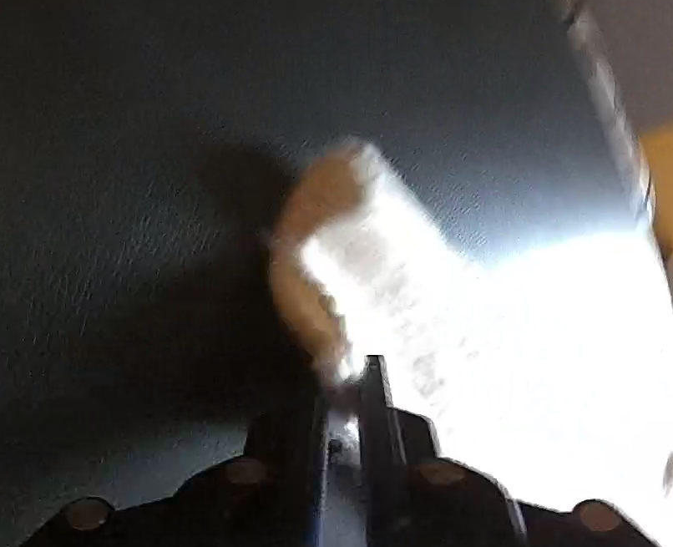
1. How far back from the lens is point column 194, row 445?
139mm
2. How far back from the lens is point column 112, row 94?
134mm
3. How far back from the lens is point column 296, row 291?
128mm
4. How far back from the lens is point column 58, row 93?
123mm
